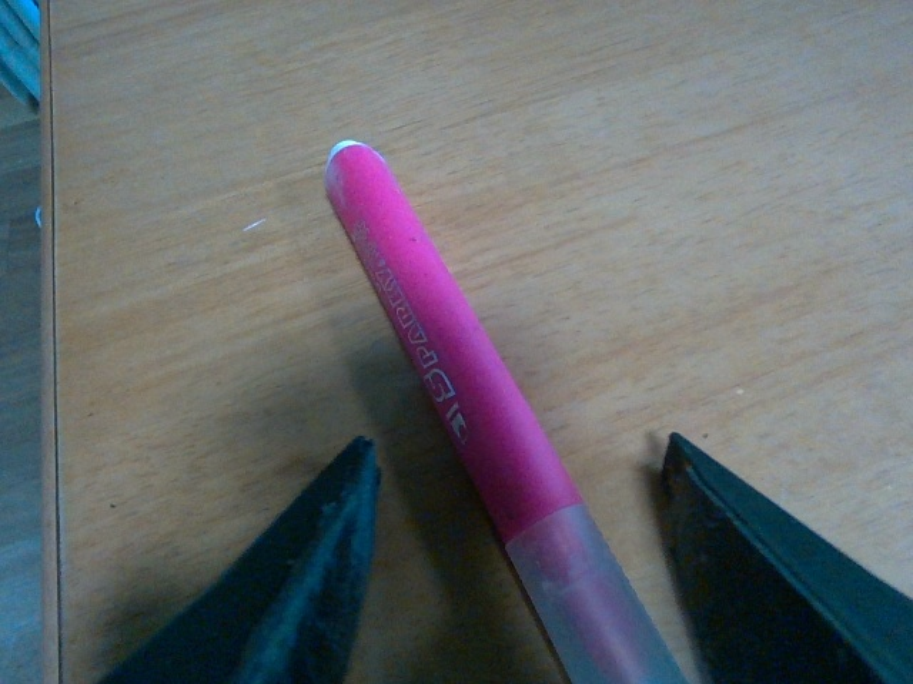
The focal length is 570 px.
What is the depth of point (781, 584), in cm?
6.7
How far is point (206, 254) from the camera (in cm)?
13.9
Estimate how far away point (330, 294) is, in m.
0.131
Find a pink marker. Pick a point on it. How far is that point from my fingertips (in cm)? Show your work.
Where the fingertips would meet: at (506, 470), depth ≈ 10.2 cm
Pink marker: at (604, 634), depth ≈ 8.5 cm
Ahead = object depth - fingertip depth = 8.5 - 10.2 = -1.7 cm
Right of the fingertips ≈ 1.3 cm
Down from the fingertips ≈ 2.1 cm
Total distance = √(ahead² + right² + down²) = √((-1.7)² + 1.3² + 2.1²) = 3.0 cm
